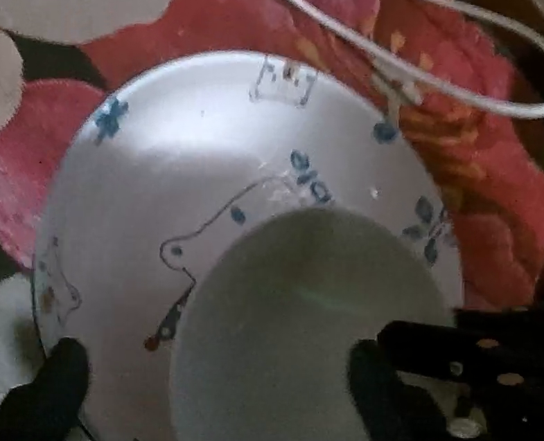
1. I need the actual distance from the point at (141,309) to the point at (392,175), not the on-screen one.
13.6 cm
2. What's the distance to the point at (519,81) from the camera position?
41.2 cm
3. Given 22 cm, is the point at (402,309) nearer the camera than that?
yes
4. Estimate depth: the point at (98,298).
14.2 cm
5. Depth to the point at (392,175), please.
20.9 cm
